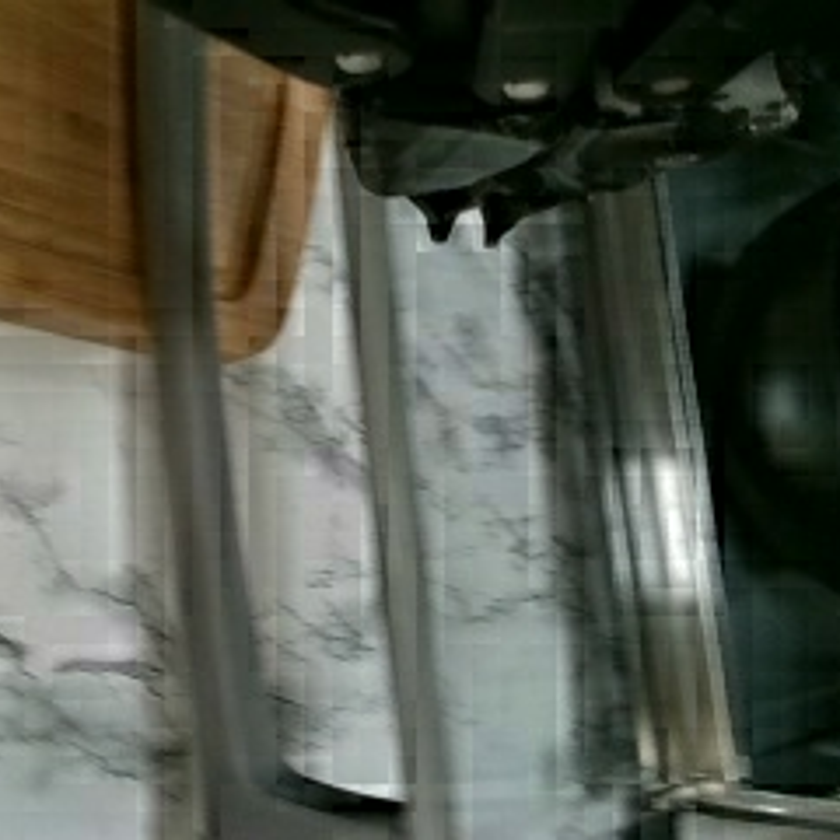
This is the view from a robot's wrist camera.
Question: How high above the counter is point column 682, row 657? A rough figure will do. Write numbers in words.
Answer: forty-one millimetres

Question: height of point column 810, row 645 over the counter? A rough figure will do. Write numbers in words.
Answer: thirty-eight millimetres

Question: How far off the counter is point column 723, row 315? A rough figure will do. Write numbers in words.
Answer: fifty-three millimetres

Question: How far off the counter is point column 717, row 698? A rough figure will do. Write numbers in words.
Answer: fifty millimetres

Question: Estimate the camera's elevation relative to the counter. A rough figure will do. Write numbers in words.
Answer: two hundred fifty-seven millimetres

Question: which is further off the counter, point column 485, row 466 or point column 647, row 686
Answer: point column 647, row 686

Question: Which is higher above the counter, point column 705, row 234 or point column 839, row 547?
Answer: point column 839, row 547

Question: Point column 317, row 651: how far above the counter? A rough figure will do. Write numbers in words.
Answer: zero millimetres

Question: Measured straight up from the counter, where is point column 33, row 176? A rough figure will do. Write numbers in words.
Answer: twenty millimetres

